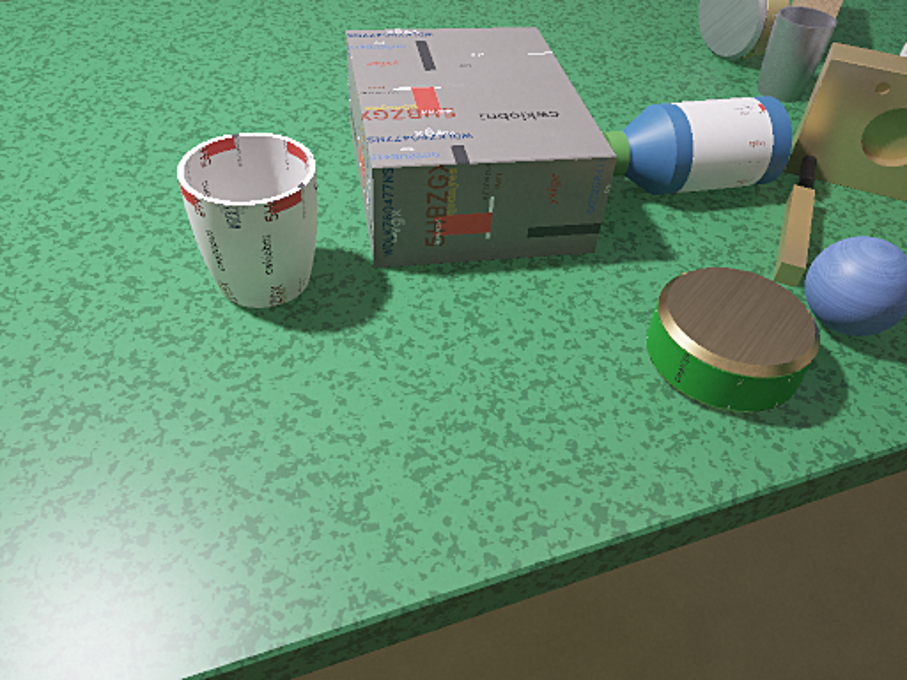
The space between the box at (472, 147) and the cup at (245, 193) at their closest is 0.030 m.
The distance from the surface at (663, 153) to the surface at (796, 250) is 0.105 m.
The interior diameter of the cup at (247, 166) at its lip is 0.065 m.
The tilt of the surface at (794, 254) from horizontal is 1°.
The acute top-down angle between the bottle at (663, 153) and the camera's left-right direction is 14°.
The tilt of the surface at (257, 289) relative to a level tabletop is 79°.
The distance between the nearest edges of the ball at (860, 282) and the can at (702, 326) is 0.017 m.
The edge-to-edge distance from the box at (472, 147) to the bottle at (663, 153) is 0.021 m.
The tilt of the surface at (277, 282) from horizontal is 80°.
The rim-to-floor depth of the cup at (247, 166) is 0.074 m.
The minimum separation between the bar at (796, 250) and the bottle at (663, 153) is 0.012 m.
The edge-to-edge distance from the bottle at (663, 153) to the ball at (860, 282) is 0.097 m.
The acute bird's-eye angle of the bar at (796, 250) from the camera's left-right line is 68°.
